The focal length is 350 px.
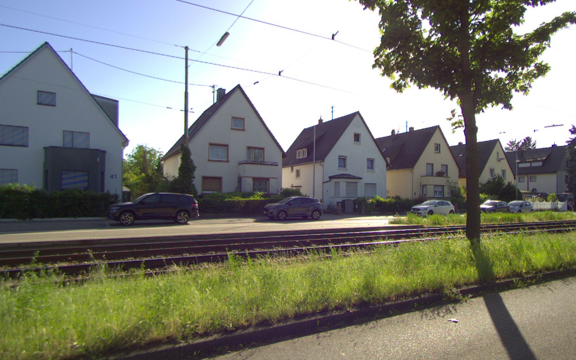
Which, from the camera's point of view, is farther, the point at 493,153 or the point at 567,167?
the point at 567,167

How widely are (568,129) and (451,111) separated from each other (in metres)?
66.6

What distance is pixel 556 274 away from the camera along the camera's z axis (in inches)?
257

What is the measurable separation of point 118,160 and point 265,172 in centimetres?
1178

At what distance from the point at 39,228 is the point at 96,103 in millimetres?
12833

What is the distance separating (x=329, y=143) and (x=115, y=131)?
20187 millimetres

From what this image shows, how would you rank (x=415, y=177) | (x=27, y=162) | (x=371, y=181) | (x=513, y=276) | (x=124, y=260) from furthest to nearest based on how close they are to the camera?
(x=415, y=177) > (x=371, y=181) > (x=27, y=162) > (x=124, y=260) > (x=513, y=276)

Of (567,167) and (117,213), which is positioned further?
(567,167)

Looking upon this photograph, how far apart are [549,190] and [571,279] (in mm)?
56401

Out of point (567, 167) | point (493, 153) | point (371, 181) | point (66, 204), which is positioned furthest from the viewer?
point (567, 167)

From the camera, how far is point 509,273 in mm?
6105

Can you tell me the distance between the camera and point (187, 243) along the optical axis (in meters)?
11.2

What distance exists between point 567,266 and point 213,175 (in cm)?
2688

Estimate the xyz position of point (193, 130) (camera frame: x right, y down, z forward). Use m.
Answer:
(-8.13, -4.11, 30.51)

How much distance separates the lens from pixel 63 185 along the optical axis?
24237mm

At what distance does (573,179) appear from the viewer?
185 feet

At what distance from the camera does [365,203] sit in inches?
1213

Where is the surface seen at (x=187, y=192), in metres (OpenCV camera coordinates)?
(-6.75, 0.81, 23.67)

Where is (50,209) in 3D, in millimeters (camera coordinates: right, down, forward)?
(-13402, 1648, 20178)

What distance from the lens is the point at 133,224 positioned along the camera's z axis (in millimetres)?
18221

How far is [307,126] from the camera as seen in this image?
154ft

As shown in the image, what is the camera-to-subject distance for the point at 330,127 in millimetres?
40331

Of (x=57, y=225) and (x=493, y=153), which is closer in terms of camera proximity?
(x=57, y=225)
